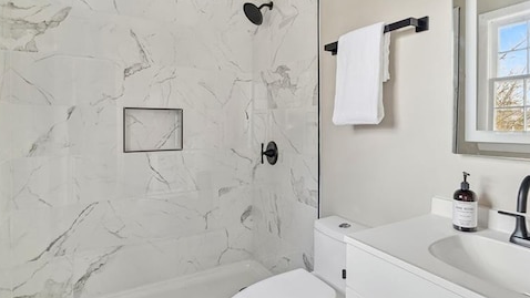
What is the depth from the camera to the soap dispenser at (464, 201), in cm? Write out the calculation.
Opposite edges: (465, 171), (464, 231)
Actual size across the line of sight ≈ 18.5 cm
Size in pixels = sqrt((465 - 464)^2 + (231 - 171)^2) = 60 px
Focal length ≈ 370 px
Distance from the camera = focal length * actual size / size in pixels = 370 * 18.5 / 60 = 114.1 cm
